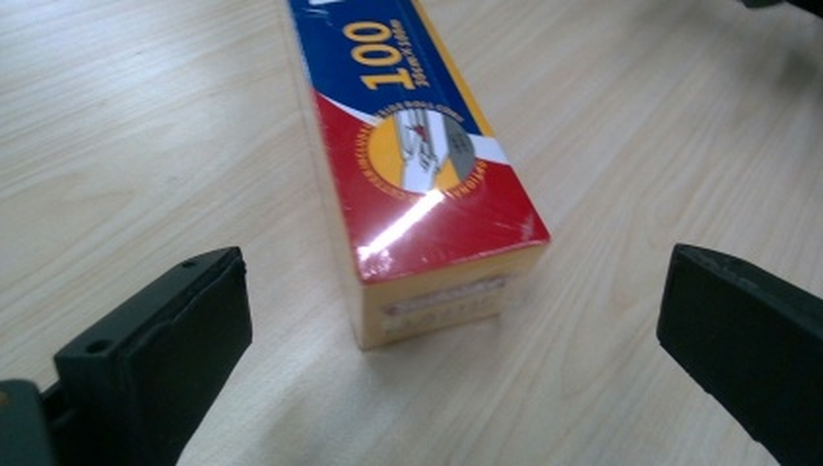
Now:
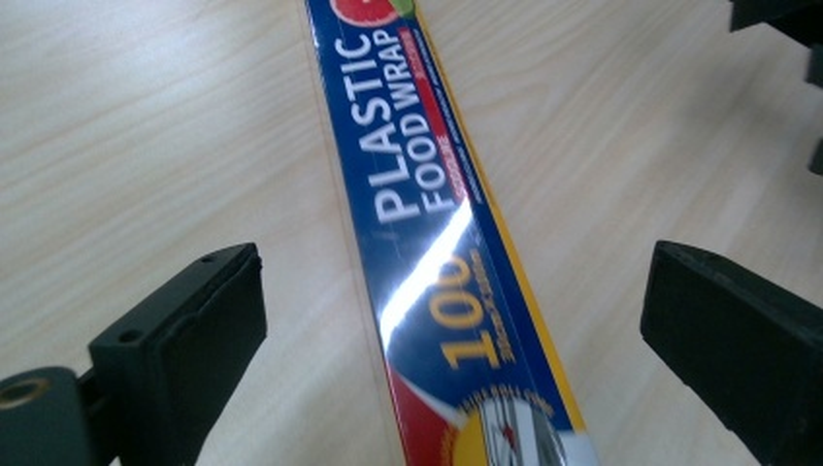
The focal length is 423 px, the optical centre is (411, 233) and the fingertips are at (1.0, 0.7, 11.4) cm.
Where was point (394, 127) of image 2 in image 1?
out of view
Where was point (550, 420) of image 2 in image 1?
[459, 123]
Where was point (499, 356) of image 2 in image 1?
[414, 82]
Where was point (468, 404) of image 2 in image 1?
[384, 112]
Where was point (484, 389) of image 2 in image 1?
[399, 103]
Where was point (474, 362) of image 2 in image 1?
[390, 85]
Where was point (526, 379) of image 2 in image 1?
[440, 99]
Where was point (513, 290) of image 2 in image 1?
[430, 49]
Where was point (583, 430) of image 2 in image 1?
[491, 136]
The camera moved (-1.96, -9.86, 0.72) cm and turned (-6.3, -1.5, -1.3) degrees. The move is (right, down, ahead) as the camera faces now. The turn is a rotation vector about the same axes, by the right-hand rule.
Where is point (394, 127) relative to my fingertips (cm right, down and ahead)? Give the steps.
Match in image 1: out of view, so can't triangulate
Estimated depth ≈ 16.4 cm
Right of the camera = (x - centre x) * depth / focal length = (394 - 411) * 16.4 / 423 = -0.7 cm
Down from the camera = (y - centre y) * depth / focal length = (127 - 233) * 16.4 / 423 = -4.1 cm
Offset = (right, down, depth) - fingertips = (-0.7, -4.1, 16.4) - (1.0, 0.7, 11.4) = (-1.7, -4.8, 5.0) cm
Between the fingers? no
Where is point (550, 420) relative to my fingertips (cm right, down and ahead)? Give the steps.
Match in image 1: (459, 123)
Lens distortion: small
Corrected for the turn = (459, 123) rotated by (6.3, 1.5, 1.3) degrees = (475, 72)
Shift in y = 72 - 420 = -348 px
Pixels from centre = 72 - 233 = -161 px
Depth = (focal length * move down - pixels from centre * move ahead) / shift = (423 * (-9.86) - (-161) * 0.72) / (-348) = (-4170.78 - (-115.92)) / (-348) = -4054.86 / (-348) = 11.7 cm
Right of the camera = (x - centre x) * depth / focal length = (550 - 411) * 11.7 / 423 = 3.8 cm
Down from the camera = (y - centre y) * depth / focal length = (420 - 233) * 11.7 / 423 = 5.2 cm
Offset = (right, down, depth) - fingertips = (3.8, 5.2, 11.7) - (1.0, 0.7, 11.4) = (2.8, 4.5, 0.3) cm
Between the fingers? no
